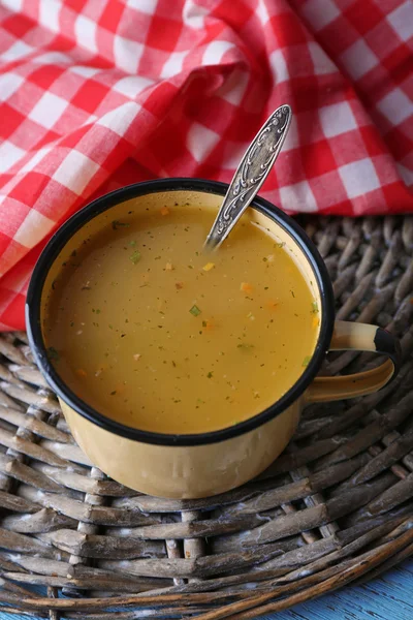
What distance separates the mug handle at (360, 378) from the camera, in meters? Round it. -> 0.41 meters
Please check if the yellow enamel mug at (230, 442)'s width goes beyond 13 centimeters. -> No
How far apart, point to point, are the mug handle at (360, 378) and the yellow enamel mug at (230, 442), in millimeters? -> 58 millimeters
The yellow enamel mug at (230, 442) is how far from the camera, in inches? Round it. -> 15 inches
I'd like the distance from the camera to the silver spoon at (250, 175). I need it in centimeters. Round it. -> 42 centimeters
